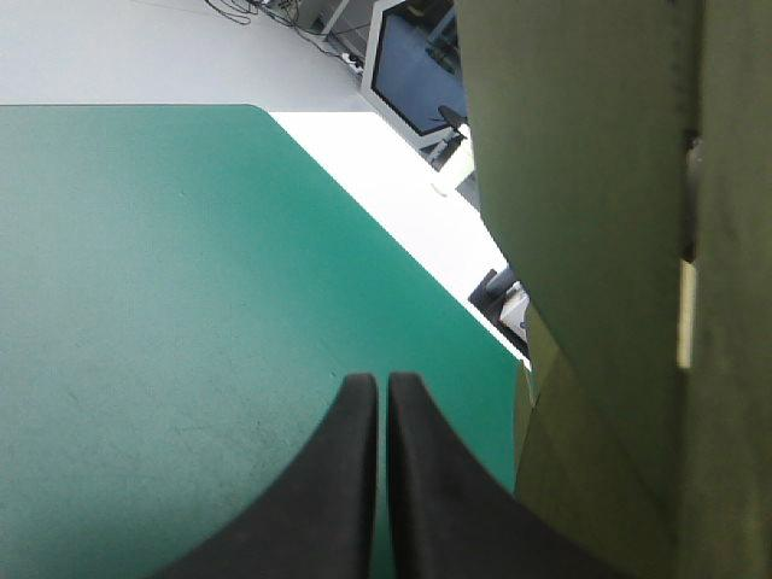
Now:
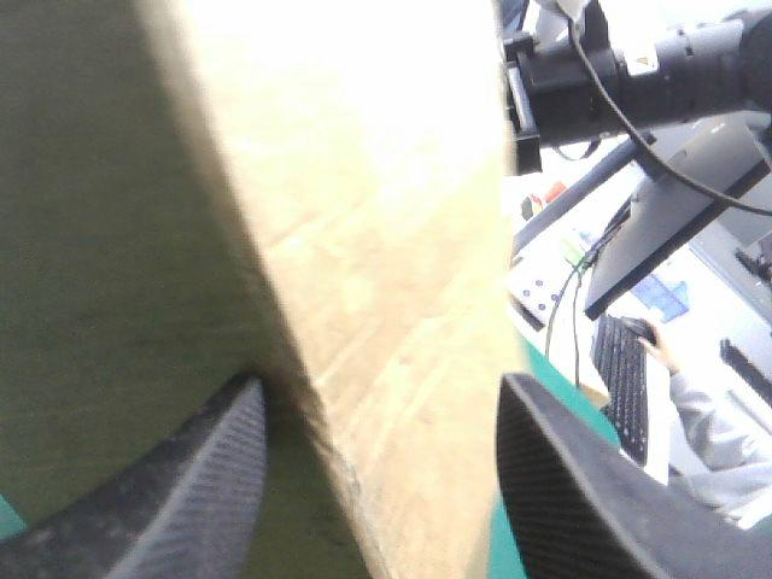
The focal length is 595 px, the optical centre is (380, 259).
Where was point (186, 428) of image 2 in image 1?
on the gripper
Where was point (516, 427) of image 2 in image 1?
on the gripper
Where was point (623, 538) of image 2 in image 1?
on the gripper
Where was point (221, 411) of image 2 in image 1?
on the gripper
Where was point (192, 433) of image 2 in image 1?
on the gripper
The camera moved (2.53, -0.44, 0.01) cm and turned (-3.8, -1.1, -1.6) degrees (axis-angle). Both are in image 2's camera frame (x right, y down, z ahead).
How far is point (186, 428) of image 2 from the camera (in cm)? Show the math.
In image 1: it moves with the camera, so can't triangulate
Depth: about 9.2 cm
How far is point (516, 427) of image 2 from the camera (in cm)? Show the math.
In image 1: it moves with the camera, so can't triangulate
Depth: about 10.5 cm
